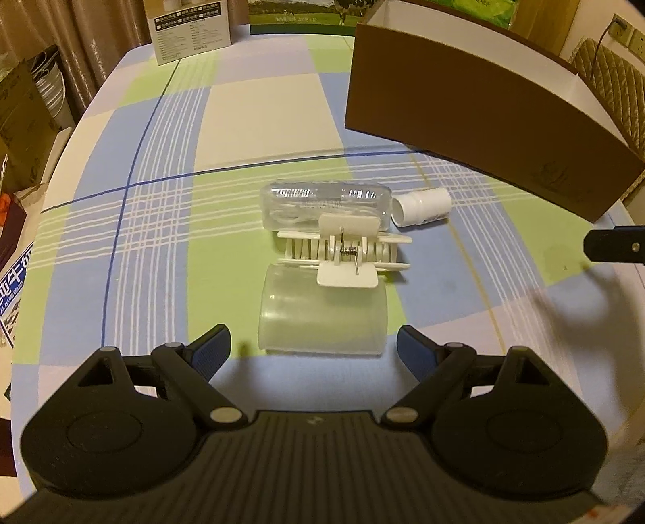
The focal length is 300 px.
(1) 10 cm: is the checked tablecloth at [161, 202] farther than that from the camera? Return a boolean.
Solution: True
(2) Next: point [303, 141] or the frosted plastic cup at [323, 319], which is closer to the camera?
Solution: The frosted plastic cup at [323, 319].
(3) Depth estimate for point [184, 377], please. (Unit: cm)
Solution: ~7.4 cm.
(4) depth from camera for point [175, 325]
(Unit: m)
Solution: ~0.185 m.
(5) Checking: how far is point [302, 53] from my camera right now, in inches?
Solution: ~15.4 in.
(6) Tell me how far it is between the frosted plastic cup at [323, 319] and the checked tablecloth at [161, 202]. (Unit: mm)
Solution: ~177 mm.
